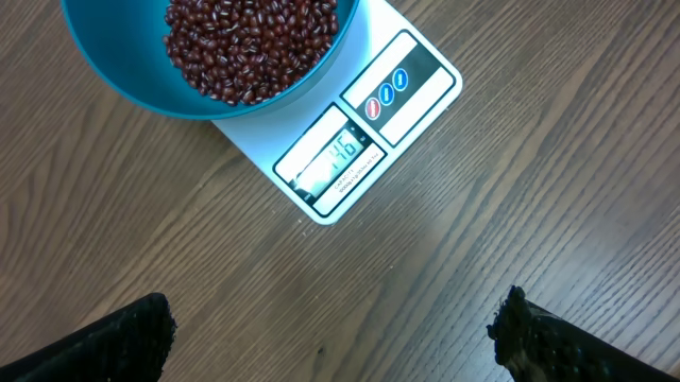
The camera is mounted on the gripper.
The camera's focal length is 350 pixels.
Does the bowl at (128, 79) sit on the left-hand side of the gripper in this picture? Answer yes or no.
Yes.
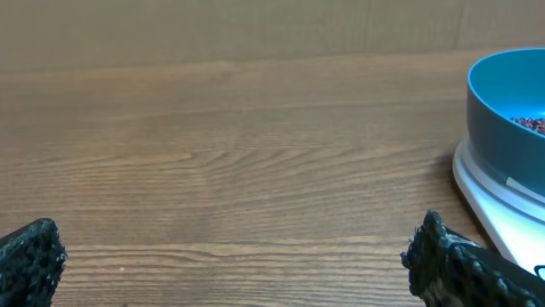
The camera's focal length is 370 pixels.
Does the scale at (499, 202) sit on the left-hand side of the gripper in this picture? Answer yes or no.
No.
